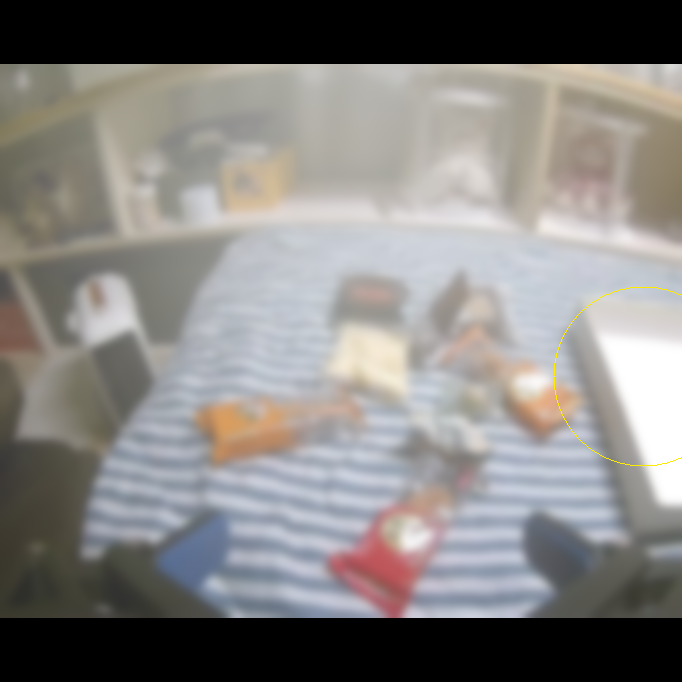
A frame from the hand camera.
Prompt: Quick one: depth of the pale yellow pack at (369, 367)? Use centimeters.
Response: 40.4

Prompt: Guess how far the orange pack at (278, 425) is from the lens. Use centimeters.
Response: 34.4

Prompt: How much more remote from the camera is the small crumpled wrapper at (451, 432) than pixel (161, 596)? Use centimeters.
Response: 25.8

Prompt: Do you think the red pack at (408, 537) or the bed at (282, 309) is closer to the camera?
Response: red pack

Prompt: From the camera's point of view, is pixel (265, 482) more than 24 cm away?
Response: yes

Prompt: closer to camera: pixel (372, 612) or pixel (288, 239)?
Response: pixel (372, 612)

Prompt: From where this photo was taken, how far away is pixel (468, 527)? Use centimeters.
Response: 30.5

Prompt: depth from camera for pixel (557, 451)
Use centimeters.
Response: 36.2

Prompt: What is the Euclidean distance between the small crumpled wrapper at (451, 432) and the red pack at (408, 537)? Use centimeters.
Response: 9.0

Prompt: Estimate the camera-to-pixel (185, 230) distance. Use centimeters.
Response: 73.9

